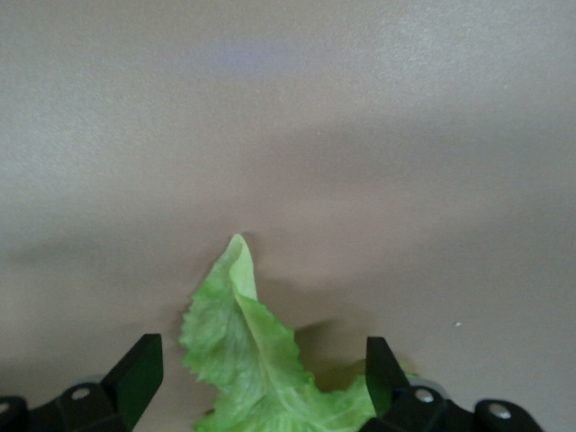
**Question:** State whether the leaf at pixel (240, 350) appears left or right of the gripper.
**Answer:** Left.

